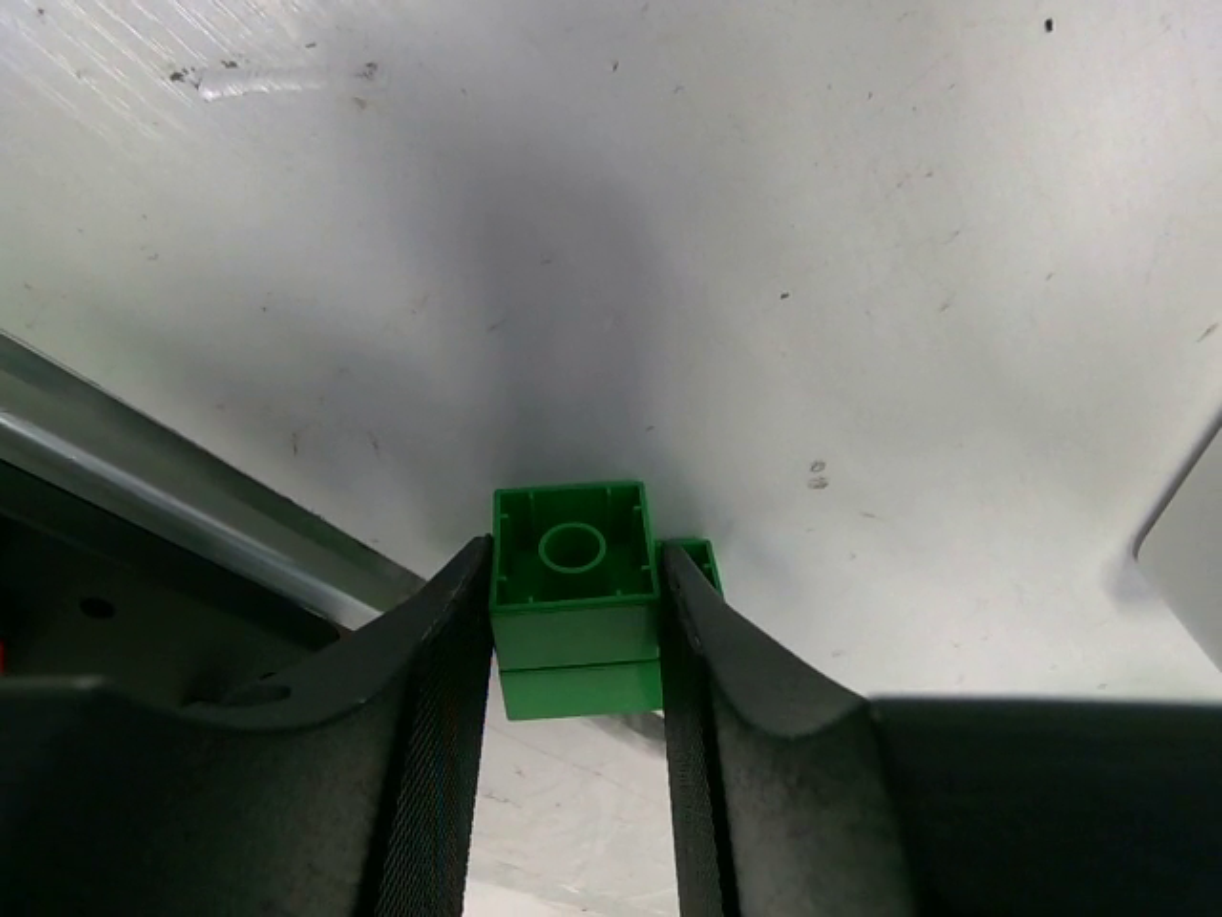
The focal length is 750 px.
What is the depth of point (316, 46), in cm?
9.7
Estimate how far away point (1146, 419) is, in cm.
16.4
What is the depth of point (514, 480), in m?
0.153
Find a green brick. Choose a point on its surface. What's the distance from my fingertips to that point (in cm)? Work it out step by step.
Where the fingertips would meet: pixel (578, 552), depth ≈ 14.9 cm
Green brick: pixel (575, 572), depth ≈ 14.0 cm
Forward = object depth - fingertip depth = 14.0 - 14.9 = -0.9 cm
Right of the fingertips ≈ 0.0 cm
Down from the fingertips ≈ 0.3 cm
Total distance = √(forward² + right² + down²) = √((-0.9)² + 0.0² + 0.3²) = 0.9 cm
